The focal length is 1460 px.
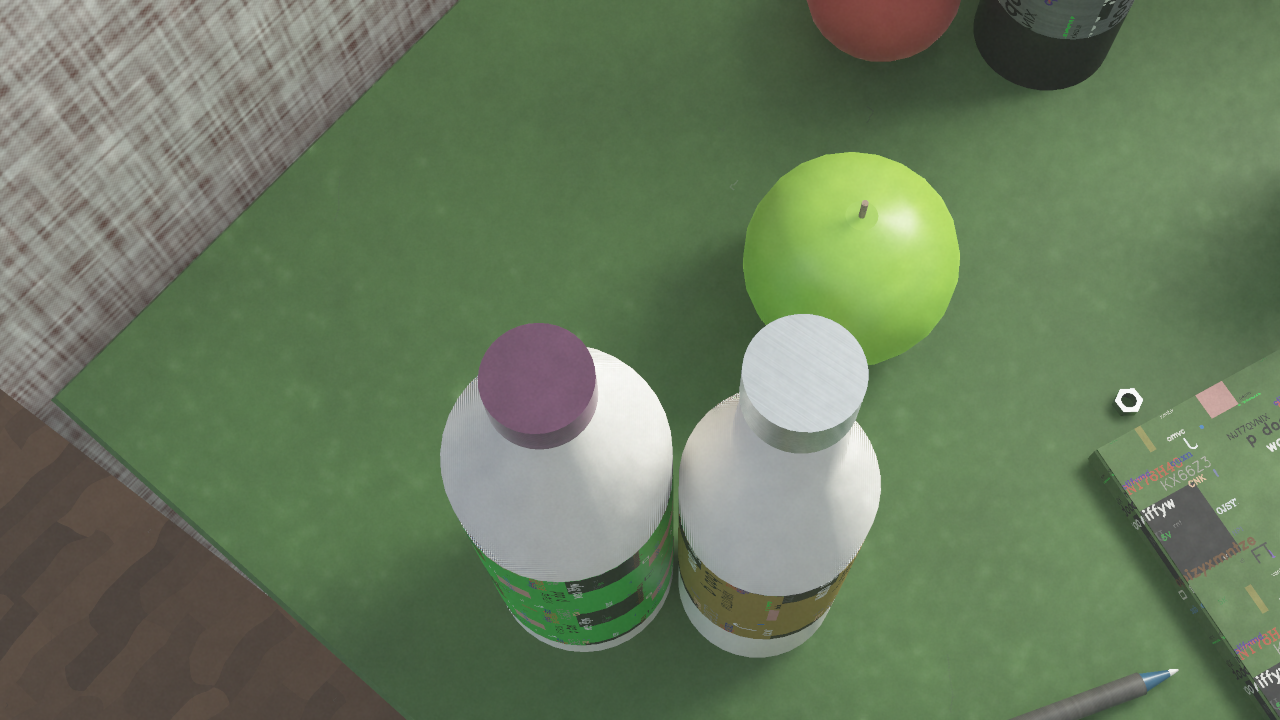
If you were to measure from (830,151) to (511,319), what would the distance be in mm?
155

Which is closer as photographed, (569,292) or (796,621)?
(796,621)

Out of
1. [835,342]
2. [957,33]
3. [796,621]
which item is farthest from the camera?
[957,33]

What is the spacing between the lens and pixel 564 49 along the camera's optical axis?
649 millimetres

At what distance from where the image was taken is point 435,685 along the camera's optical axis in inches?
21.71

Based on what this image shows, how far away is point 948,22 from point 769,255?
14.7 centimetres

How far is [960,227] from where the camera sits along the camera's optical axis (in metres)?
0.614

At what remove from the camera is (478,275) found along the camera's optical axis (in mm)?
611

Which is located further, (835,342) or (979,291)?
(979,291)

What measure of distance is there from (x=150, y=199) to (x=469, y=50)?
0.500ft

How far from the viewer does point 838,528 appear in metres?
0.411

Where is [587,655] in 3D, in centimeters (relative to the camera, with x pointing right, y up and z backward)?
(-2.0, -11.2, -55.4)

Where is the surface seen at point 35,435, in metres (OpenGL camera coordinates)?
(-0.661, -0.083, -1.596)

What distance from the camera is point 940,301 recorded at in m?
0.546

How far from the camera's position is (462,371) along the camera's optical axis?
596 millimetres

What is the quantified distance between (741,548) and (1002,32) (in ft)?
0.996

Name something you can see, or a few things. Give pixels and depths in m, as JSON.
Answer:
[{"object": "nut", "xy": [1130, 395], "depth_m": 0.582}]

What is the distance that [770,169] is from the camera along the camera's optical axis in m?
0.625
